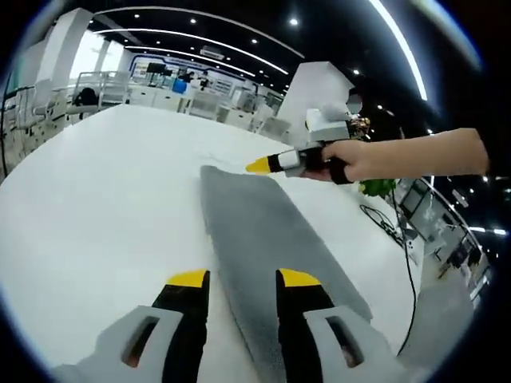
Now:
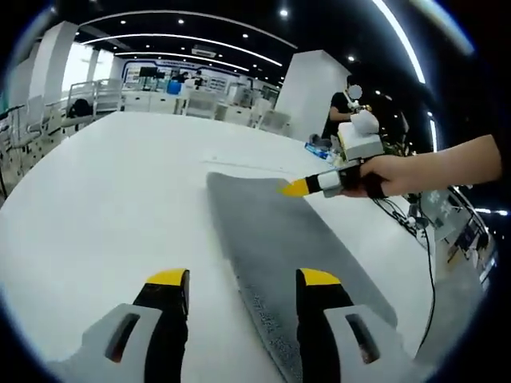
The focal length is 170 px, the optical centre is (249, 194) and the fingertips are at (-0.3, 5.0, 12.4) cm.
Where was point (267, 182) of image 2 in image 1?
[256, 178]
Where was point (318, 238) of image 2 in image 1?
[300, 237]
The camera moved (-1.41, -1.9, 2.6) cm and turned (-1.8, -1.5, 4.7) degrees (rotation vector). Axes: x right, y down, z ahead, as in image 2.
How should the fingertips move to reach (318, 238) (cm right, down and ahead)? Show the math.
Match in image 1: (300, 237)
Lens distortion: too large to triangulate
Depth ≈ 25.4 cm
Right of the camera ≈ 11.3 cm
Down from the camera ≈ 7.3 cm
Offset = (right, down, depth) - fingertips = (11.3, 7.3, 25.4) - (-0.3, 5.0, 12.4) = (11.6, 2.3, 13.0) cm
Between the fingers? no
